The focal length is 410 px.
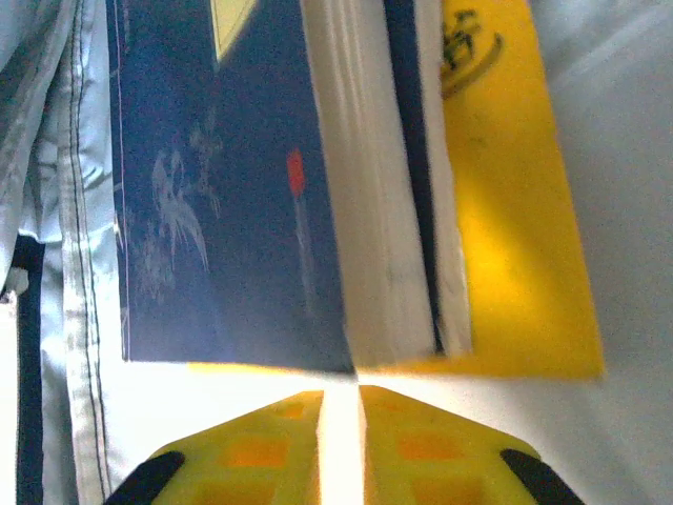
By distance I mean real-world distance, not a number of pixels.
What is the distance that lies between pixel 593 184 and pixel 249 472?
103 mm

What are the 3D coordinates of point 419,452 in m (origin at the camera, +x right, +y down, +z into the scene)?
(0.014, 0.035, 0.072)

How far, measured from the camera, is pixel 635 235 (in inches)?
3.89

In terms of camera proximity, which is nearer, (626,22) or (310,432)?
(310,432)

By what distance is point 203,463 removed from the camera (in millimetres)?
63

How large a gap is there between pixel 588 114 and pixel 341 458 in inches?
5.34

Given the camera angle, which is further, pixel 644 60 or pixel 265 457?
pixel 644 60

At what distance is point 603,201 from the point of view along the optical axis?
103 mm

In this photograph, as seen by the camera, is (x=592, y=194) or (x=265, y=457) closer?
(x=265, y=457)

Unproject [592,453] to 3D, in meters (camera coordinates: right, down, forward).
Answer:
(0.065, 0.052, 0.104)

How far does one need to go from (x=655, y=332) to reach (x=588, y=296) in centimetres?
1.6

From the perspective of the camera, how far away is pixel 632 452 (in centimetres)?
9.9

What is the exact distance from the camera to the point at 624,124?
0.101 metres

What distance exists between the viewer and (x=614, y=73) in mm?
102

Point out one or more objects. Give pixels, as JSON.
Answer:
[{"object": "yellow book", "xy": [515, 210]}, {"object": "dark blue book", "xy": [222, 189]}]

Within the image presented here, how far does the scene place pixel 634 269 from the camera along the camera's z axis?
0.099 m

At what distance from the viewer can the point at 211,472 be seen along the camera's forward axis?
0.061 m

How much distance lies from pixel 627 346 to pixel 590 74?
0.228 ft
